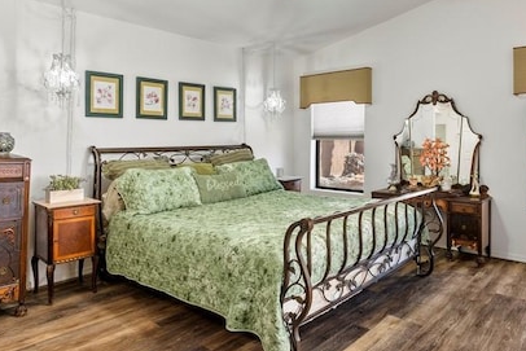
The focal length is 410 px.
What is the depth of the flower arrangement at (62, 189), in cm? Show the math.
Endpoints: (45, 189), (84, 189)
Actual span ≈ 33.7 cm
Span in pixels = 84 - 45 = 39 px
Distance = focal length × actual span / span in pixels = 410 × 33.7 / 39 = 354.3 cm
